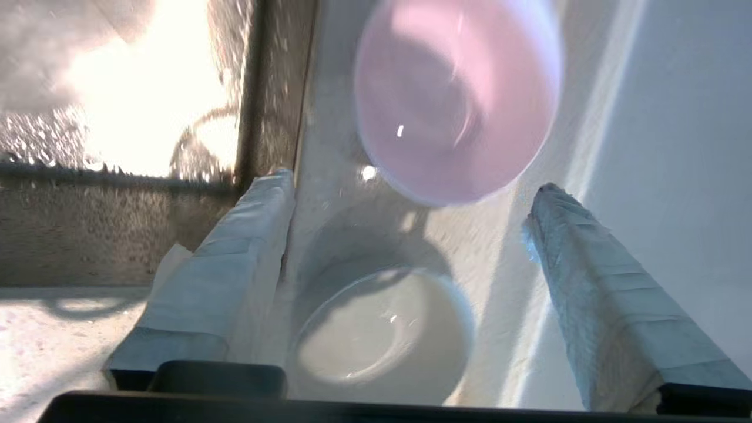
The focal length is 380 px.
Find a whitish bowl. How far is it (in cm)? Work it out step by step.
Position in the image: (381, 329)
Edges: (301, 330), (473, 338)
Size in pixels = sqrt((473 - 301)**2 + (338 - 330)**2) = 172 px
Actual size ~ 11.9 cm
Depth = focal length * actual size / size in pixels = 380 * 11.9 / 172 = 26.3 cm
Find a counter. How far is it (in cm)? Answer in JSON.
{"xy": [70, 353], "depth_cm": 20.6}
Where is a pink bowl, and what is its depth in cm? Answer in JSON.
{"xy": [455, 100], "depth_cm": 25.2}
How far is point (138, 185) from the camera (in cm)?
35.8
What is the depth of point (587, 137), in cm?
28.1
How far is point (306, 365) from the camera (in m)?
0.25
